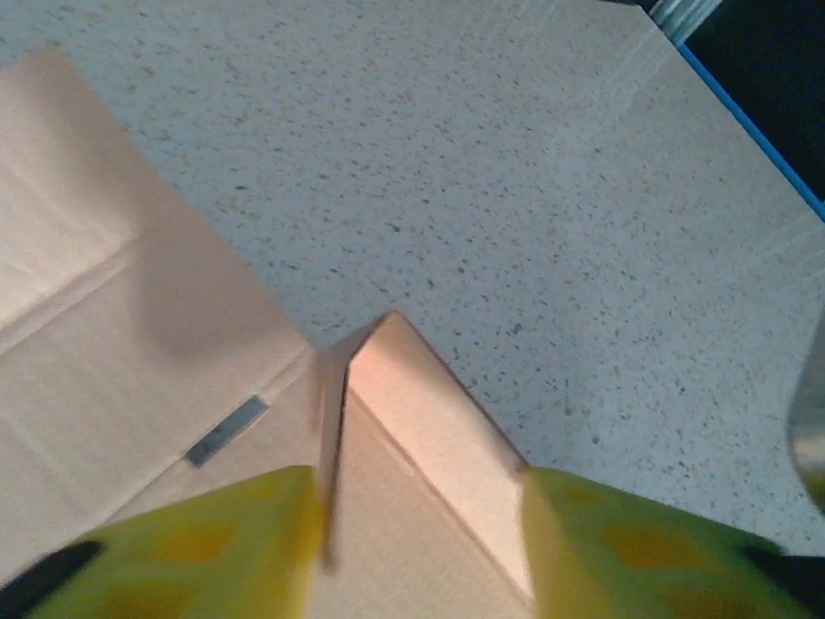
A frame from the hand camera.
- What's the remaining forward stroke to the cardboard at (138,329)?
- 4.5 cm.
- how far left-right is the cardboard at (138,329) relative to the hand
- Left 7.4 cm.
